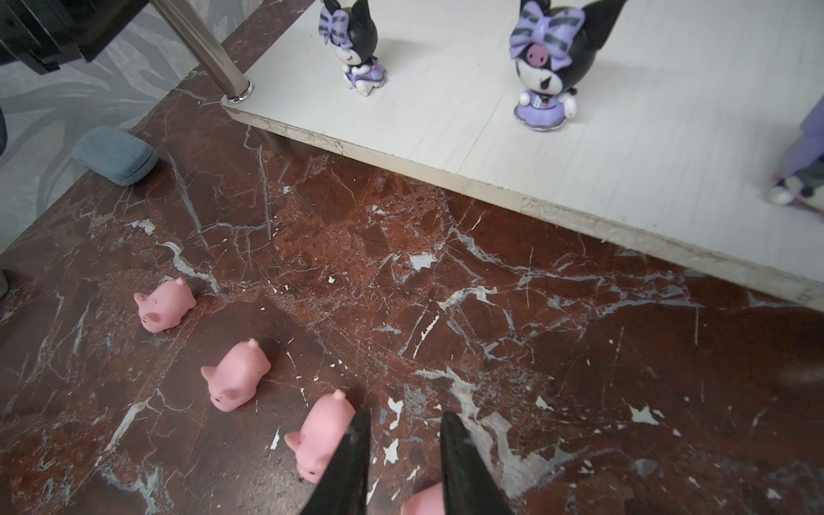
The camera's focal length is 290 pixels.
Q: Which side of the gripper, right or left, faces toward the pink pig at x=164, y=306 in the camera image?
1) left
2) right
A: 1
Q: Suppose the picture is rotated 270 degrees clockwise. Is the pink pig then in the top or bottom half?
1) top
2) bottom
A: 2
